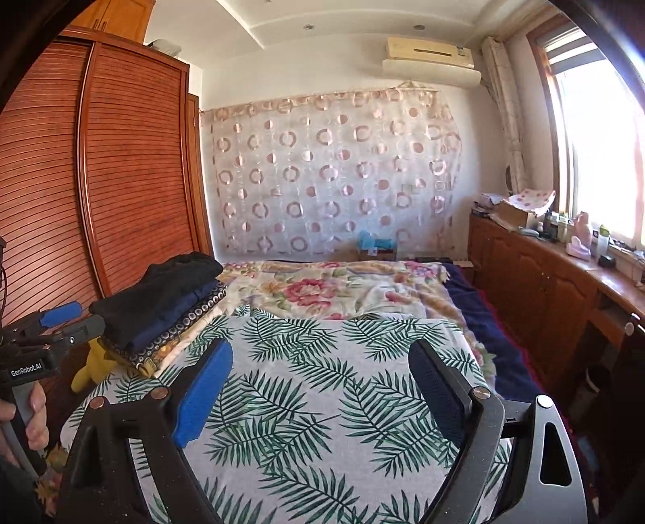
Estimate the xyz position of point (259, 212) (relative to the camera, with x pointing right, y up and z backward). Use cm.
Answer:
(-51.5, 55.8, -205.9)

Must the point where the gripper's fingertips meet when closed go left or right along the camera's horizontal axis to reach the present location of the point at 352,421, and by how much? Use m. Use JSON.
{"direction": "right", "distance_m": 0.034}

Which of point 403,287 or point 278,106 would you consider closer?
point 403,287

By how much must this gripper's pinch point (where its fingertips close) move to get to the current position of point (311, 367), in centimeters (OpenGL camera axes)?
(-1.4, -8.6, -20.9)

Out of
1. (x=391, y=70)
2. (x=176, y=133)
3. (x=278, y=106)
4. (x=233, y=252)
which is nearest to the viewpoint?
(x=176, y=133)

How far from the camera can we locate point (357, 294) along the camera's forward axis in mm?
1067

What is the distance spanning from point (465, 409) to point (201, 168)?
2.401m

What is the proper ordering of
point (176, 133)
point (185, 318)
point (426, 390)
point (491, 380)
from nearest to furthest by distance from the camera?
point (426, 390)
point (185, 318)
point (491, 380)
point (176, 133)

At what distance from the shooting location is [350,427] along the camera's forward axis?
23.8cm

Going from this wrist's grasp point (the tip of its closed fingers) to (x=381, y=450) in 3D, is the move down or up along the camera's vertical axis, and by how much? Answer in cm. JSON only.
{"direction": "down", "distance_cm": 13.3}

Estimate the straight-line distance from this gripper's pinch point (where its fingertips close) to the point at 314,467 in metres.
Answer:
0.157

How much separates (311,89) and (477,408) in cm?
221.7

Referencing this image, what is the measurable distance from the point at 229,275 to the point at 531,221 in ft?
5.907

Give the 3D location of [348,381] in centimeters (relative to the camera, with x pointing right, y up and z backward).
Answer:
(3.5, -13.1, -30.7)

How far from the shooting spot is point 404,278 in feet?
3.892

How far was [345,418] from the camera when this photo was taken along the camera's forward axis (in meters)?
0.250

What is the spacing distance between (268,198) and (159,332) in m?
1.816

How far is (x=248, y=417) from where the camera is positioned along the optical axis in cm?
25.6

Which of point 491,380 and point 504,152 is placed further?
point 504,152

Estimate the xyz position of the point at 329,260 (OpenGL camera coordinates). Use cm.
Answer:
(7.4, 14.7, -212.4)

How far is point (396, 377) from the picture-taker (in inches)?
11.97

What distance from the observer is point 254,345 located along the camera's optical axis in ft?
1.283

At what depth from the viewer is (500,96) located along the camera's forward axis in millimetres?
1195

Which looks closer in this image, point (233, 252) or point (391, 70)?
point (391, 70)

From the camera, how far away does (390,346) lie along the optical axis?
367 millimetres

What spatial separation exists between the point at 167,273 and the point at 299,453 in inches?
16.21

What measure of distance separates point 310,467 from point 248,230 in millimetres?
2122
